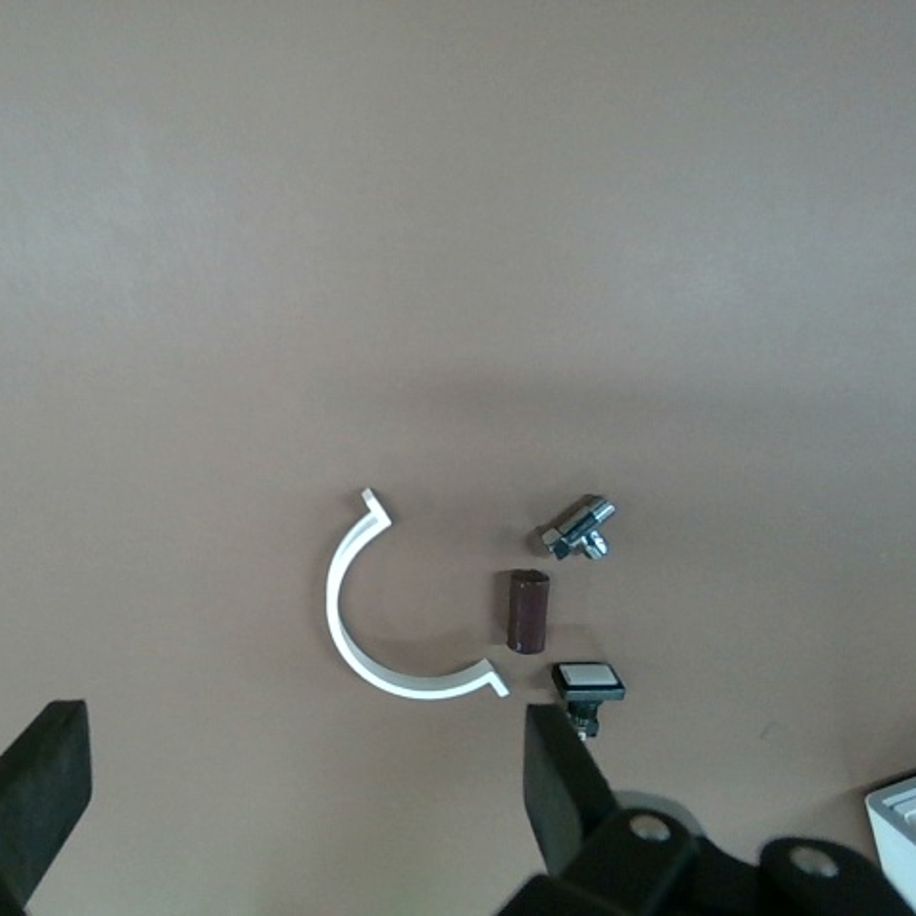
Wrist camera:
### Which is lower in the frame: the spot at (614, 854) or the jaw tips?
the spot at (614, 854)

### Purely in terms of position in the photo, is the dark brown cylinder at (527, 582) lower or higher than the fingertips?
higher

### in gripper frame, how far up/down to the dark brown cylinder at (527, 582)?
down: 64 mm

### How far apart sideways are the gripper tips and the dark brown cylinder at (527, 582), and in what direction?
right: 144 mm

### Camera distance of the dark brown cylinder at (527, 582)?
572 mm

